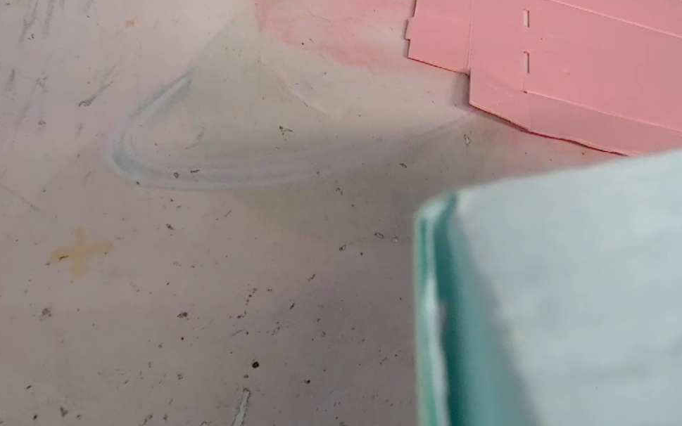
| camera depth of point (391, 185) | 28.2cm |
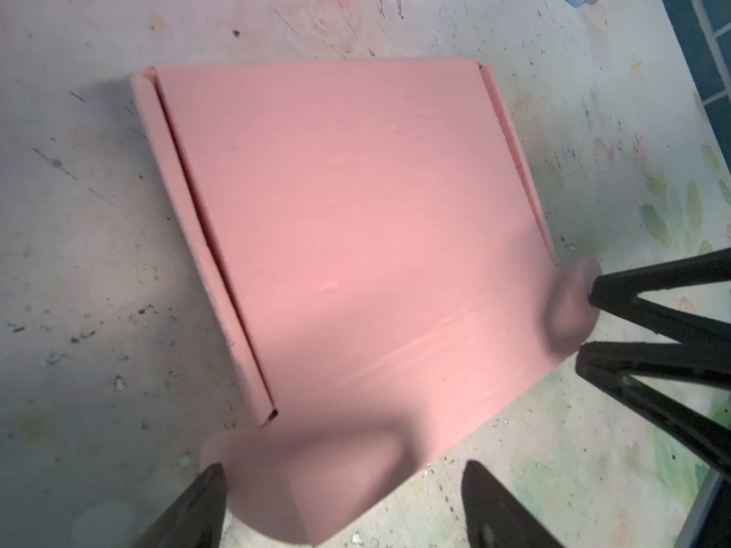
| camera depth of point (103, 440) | 9.8cm |
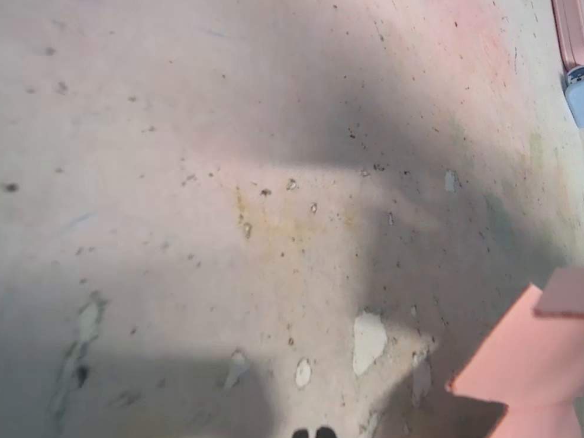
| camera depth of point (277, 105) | 12.7cm |
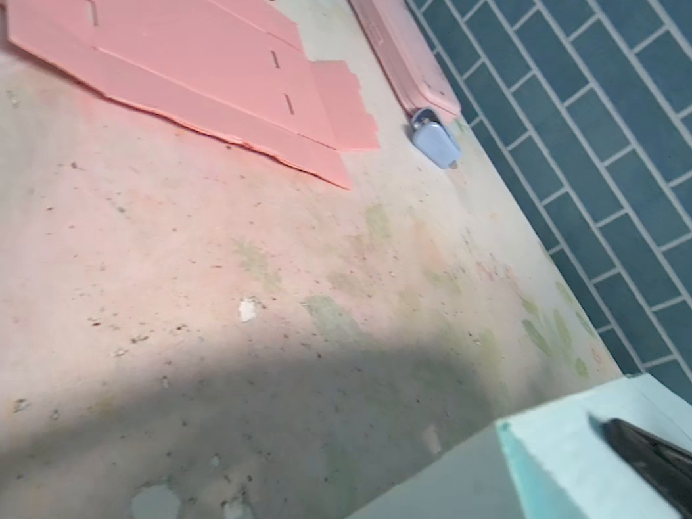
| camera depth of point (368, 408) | 24.7cm |
